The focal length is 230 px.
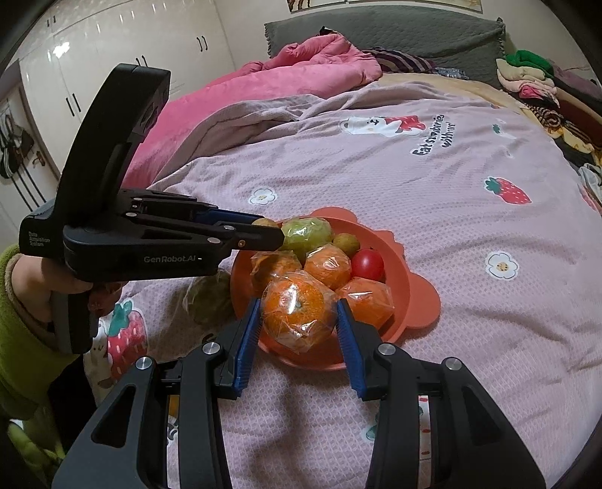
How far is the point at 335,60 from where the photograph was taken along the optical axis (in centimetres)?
105.0

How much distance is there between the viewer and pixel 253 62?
1.204m

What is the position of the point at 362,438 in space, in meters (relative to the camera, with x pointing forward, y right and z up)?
(0.100, 0.039, -0.116)

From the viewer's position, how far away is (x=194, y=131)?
13.85 inches

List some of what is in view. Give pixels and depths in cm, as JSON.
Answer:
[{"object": "wrapped dark green fruit", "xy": [209, 296], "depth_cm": 16.8}, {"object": "orange plate", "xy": [409, 285], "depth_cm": 14.8}, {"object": "pink quilt", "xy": [263, 87], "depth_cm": 46.6}, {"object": "wrapped orange", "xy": [295, 310], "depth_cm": 10.2}]

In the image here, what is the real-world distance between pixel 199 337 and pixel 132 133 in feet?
0.544

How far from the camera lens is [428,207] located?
208 mm

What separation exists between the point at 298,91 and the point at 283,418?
2.065 feet

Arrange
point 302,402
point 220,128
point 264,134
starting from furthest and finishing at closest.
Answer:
point 264,134, point 220,128, point 302,402

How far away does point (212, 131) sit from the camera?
37.7 centimetres

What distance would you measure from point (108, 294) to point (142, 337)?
0.344 ft

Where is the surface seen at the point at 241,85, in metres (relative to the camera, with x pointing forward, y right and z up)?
(0.462, -0.143, 0.406)

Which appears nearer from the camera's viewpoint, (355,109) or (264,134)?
(264,134)

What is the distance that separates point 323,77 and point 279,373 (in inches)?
28.73

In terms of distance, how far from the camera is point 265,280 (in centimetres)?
16.4

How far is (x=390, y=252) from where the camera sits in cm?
17.7

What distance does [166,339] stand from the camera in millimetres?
180

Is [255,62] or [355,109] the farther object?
[255,62]
